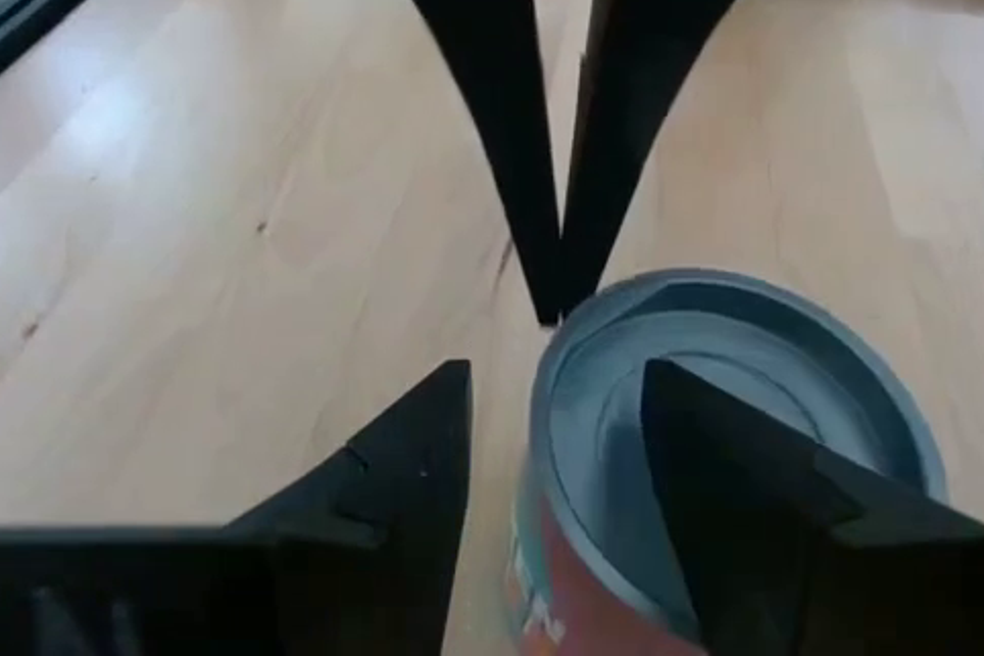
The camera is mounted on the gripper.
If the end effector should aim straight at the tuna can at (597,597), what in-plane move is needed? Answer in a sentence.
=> Move 0.3 cm to the right and 1.8 cm down to align with the tuna can at (597,597).
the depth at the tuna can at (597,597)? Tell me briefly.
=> Depth: 9.2 cm.
